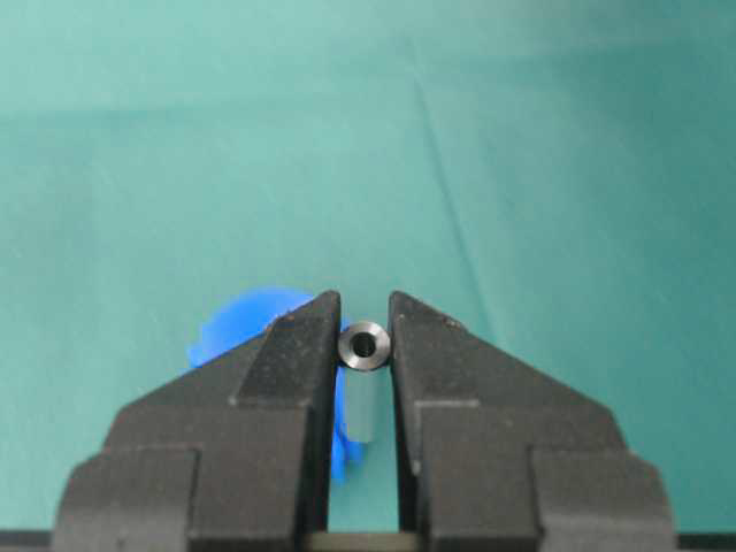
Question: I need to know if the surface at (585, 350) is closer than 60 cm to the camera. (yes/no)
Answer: yes

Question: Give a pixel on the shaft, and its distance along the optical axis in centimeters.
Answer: (366, 346), 14 cm

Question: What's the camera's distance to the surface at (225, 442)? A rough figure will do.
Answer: 9 cm or so.

